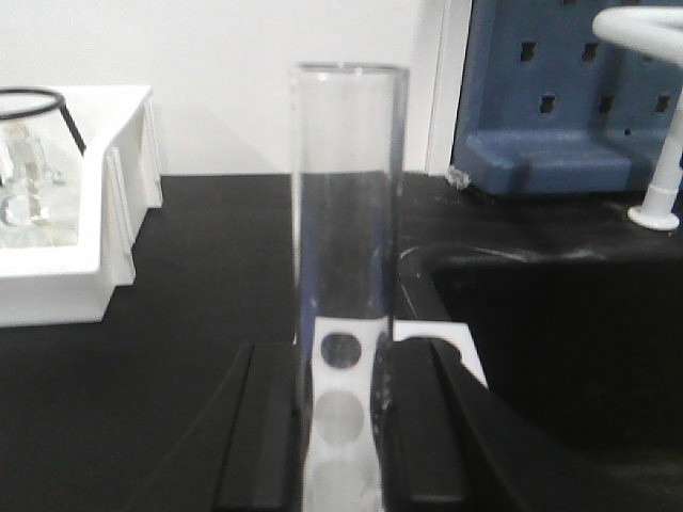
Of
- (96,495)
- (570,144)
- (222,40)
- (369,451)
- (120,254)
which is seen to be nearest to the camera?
(369,451)

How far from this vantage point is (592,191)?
0.534m

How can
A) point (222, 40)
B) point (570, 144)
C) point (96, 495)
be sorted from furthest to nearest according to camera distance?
point (570, 144), point (222, 40), point (96, 495)

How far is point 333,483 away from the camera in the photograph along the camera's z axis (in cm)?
10.4

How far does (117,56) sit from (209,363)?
0.358m

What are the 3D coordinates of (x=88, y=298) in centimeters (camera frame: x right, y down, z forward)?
(-16.4, 3.7, 34.6)

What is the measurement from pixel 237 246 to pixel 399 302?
0.501 feet

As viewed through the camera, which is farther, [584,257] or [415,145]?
[415,145]

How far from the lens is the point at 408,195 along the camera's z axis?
55.9 cm

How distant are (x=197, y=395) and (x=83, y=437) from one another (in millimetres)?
59

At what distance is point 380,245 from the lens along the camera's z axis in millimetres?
90

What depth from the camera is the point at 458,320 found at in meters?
0.464

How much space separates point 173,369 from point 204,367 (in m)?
0.018

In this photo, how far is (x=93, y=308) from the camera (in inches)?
13.85

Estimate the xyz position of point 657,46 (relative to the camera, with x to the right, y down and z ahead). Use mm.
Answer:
(192, -119, 323)

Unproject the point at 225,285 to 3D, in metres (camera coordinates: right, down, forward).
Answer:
(-0.087, 0.034, 0.400)

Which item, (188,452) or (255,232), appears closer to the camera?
(188,452)

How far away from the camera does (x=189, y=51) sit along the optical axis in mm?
534

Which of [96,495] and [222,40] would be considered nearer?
[96,495]

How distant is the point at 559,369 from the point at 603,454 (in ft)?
0.470

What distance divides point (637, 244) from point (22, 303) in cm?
48.8

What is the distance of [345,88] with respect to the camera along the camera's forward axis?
8.1cm

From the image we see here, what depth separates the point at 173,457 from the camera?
0.249 feet
